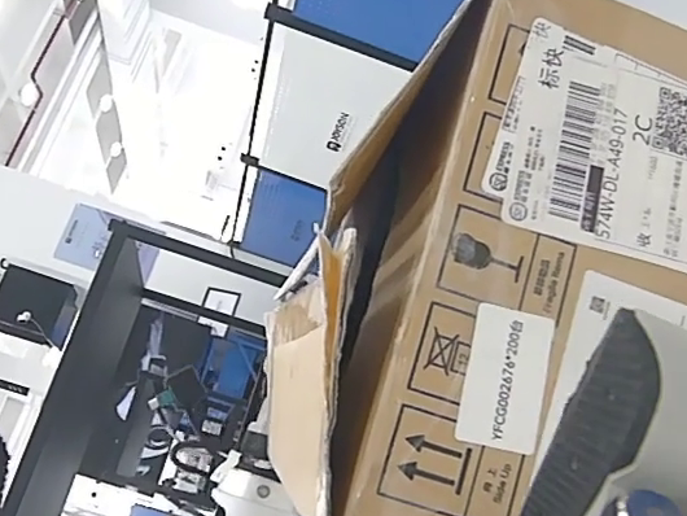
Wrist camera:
**Question:** To reach the box at (x=574, y=158) from the image centre, should the gripper move towards or away from the image's left edge?
**Answer:** away from

**Question:** Which side of the image has the box at (x=574, y=158) in it, right or left?
**Answer:** right

